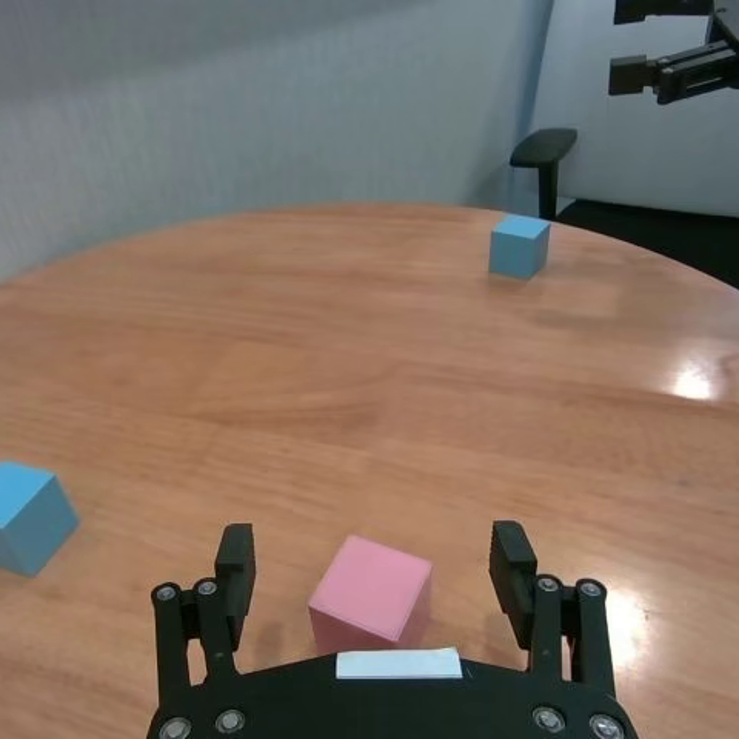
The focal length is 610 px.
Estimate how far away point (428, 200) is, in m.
1.055
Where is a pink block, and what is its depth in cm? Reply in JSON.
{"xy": [373, 593], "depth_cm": 18.5}
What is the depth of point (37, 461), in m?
0.297
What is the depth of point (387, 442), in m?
0.286
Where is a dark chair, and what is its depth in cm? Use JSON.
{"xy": [545, 148], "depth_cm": 113.5}
